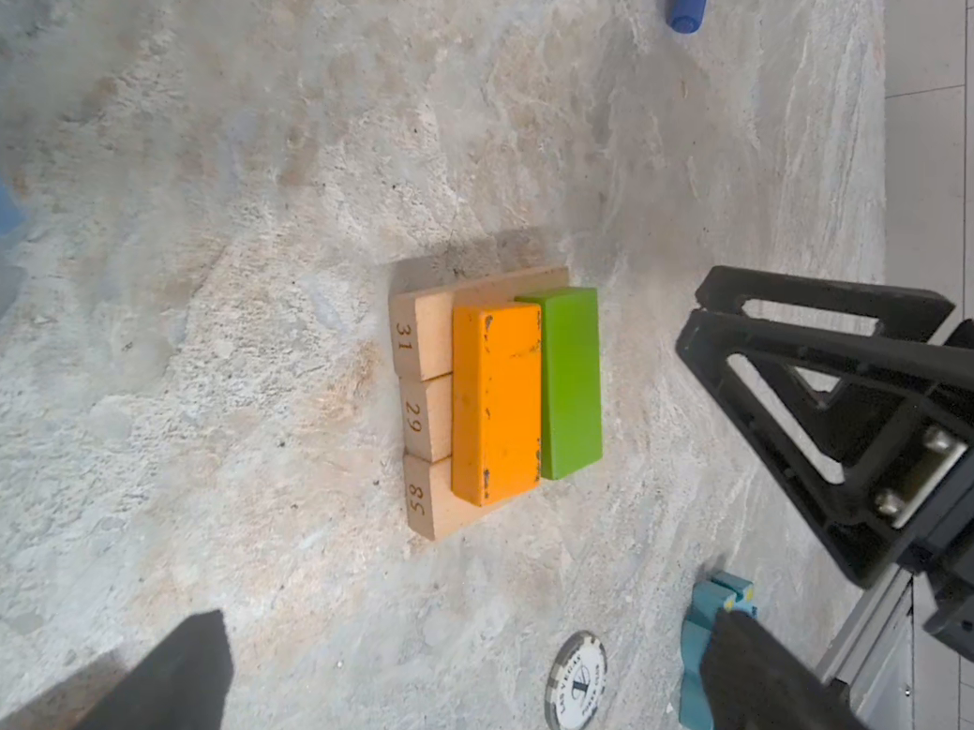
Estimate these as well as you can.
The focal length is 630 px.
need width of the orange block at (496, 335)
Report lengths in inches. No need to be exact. 1 in
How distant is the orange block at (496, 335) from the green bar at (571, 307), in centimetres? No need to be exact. 4 cm
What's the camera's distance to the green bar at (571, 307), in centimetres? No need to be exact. 22 cm
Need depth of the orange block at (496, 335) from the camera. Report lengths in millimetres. 197 mm
